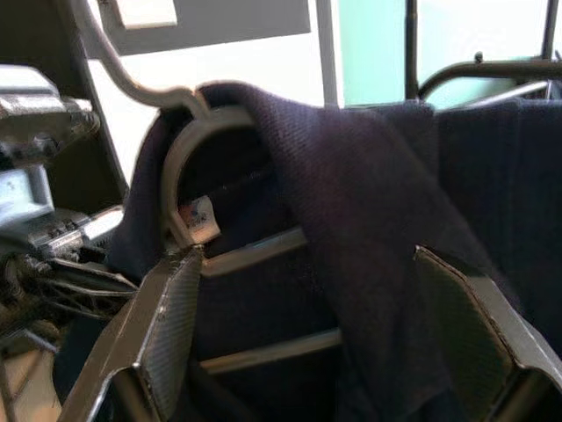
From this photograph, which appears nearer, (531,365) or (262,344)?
(531,365)

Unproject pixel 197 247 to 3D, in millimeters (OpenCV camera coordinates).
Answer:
(-25, 13, 105)

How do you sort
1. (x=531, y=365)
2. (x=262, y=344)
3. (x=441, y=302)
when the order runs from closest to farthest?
(x=531, y=365)
(x=441, y=302)
(x=262, y=344)

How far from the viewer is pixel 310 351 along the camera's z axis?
14.4cm

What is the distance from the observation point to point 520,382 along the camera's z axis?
0.212ft

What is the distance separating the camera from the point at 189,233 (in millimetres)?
140

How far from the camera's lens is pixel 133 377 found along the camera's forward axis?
2.56 inches

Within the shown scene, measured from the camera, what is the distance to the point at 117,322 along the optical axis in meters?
0.075

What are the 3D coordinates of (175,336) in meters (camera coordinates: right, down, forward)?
(-0.024, 0.030, 0.080)

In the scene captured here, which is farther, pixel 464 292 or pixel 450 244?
pixel 450 244

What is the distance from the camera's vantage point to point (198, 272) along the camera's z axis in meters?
0.101

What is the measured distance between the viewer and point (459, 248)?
0.122 metres

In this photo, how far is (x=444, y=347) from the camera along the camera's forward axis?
8.9 centimetres

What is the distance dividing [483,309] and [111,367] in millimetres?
76

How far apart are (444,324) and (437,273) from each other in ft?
0.043

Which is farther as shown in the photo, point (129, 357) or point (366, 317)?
point (366, 317)

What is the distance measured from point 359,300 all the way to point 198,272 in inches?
2.25

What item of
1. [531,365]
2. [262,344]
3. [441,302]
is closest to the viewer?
[531,365]

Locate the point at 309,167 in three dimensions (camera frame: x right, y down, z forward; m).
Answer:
(0.009, -0.012, 0.115)

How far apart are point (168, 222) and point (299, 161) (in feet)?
0.192

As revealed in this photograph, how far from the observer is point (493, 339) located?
0.231 ft
